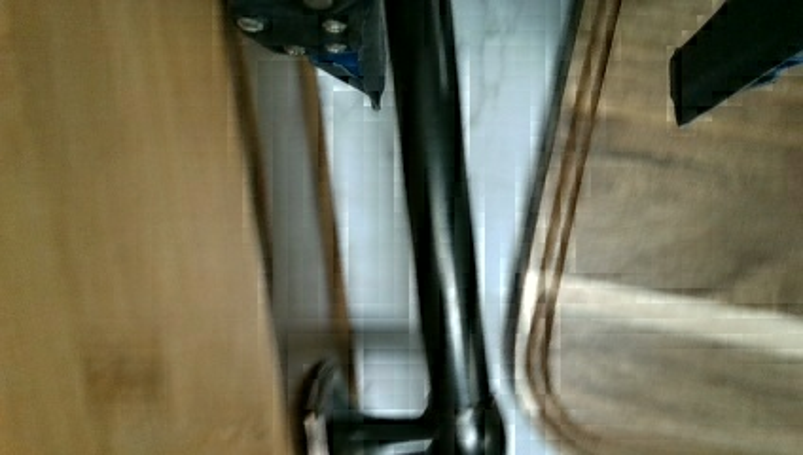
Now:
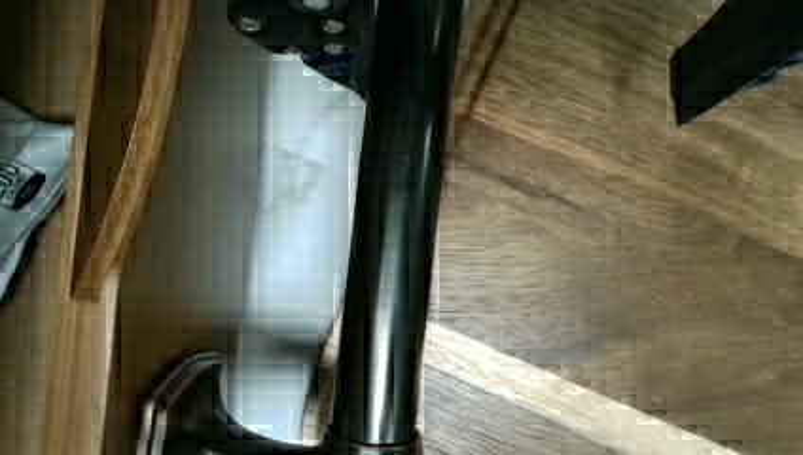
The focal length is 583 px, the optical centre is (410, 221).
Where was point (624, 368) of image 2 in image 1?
[767, 286]
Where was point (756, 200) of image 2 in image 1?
out of view
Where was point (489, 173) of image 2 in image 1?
[625, 155]
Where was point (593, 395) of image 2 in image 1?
[745, 311]
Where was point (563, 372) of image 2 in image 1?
[717, 300]
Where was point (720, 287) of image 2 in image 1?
out of view
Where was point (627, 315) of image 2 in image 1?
[763, 244]
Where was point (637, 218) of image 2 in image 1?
[757, 164]
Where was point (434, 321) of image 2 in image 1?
[604, 283]
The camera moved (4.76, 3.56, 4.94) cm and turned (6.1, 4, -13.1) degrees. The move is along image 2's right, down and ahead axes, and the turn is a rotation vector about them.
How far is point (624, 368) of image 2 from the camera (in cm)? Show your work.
Match in image 1: (767, 286)
Lens distortion: small
Without the rotation = (767, 286) rotated by (-6.1, -4, 13.1) degrees = (691, 420)
Parallax in x = 691 - 624 = 67 px
Pixels from centre = 691 - 410 = 281 px
Depth = (focal length · move right - pixels from centre · move ahead) / parallax = (583 · 4.76 - 281 · 4.94) / 67 = (2775.08 - 1388.14) / 67 = 1386.94 / 67 = 20.7 cm
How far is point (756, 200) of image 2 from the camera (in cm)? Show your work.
Match in image 1: out of view, so can't triangulate
Depth ≈ 21.1 cm
